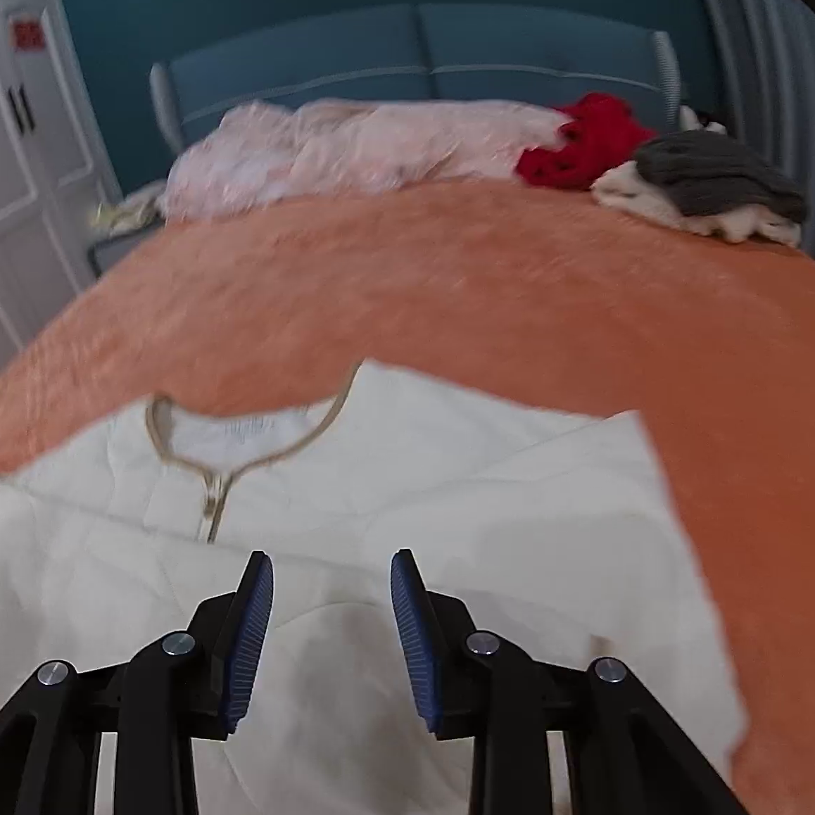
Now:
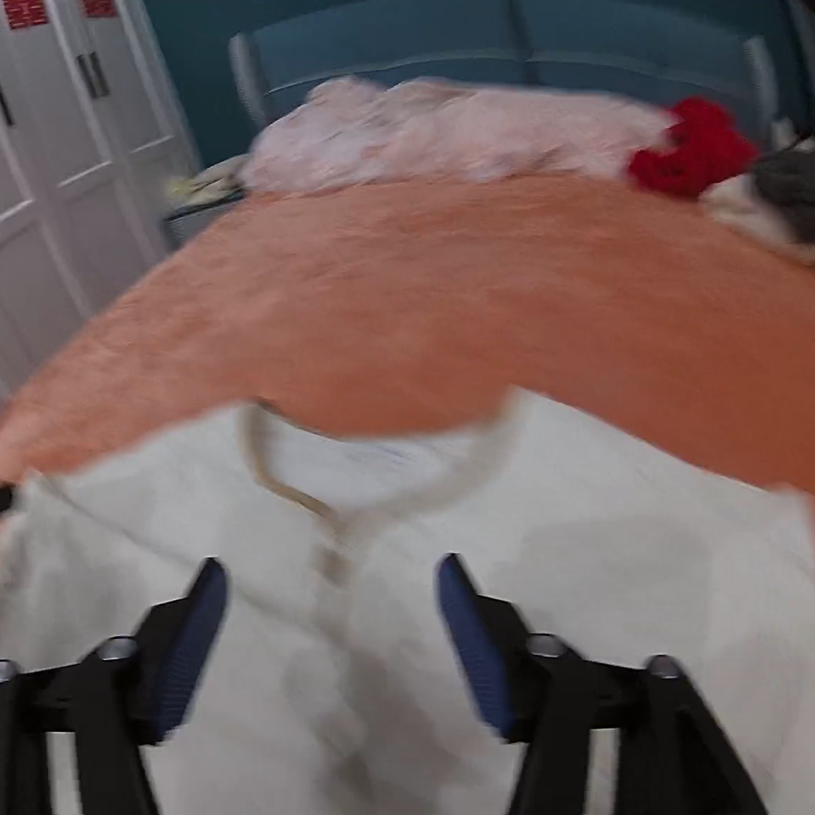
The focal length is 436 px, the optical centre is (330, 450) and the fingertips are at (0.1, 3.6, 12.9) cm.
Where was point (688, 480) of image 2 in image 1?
[506, 413]
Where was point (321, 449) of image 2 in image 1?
[210, 427]
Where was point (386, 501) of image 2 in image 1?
[256, 459]
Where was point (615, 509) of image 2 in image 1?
[437, 442]
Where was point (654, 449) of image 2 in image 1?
[480, 394]
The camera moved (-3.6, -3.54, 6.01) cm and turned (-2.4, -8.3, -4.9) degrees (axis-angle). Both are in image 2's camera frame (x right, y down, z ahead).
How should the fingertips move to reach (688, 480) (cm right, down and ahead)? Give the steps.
Same point in image 1: (506, 413)
Lens distortion: too large to triangulate
Estimated depth ≈ 16.9 cm
Right of the camera ≈ 18.6 cm
Down from the camera ≈ 1.6 cm
Offset = (right, down, depth) − fingertips = (18.6, 1.6, 16.9) − (0.1, 3.6, 12.9) = (18.5, -2.0, 4.0) cm
Is that point where the fingertips would close? no
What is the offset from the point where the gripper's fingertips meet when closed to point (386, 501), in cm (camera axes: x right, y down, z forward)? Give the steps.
Same point in image 1: (256, 459)
Lens distortion: small
With the camera's turn undone = (256, 459) rotated by (2.4, 8.3, 4.9) degrees = (320, 437)
Parallax in x = 320 − 386 = -66 px
Pixels from centre = 320 − 330 = -10 px
Depth = (focal length × move right − pixels from centre × move ahead) / parallax = (436 × (-3.6) − (-10) × 6.01) / (-66) = (-1569.6 − (-60.1)) / (-66) = -1509.5 / (-66) = 22.9 cm
Right of the camera = (x − centre x) × depth / focal length = (386 − 330) × 22.9 / 436 = 2.9 cm
Down from the camera = (y − centre y) × depth / focal length = (501 − 450) × 22.9 / 436 = 2.7 cm
Offset = (right, down, depth) − fingertips = (2.9, 2.7, 22.9) − (0.1, 3.6, 12.9) = (2.8, -0.9, 10.0) cm
Is that point where the fingertips would close? no
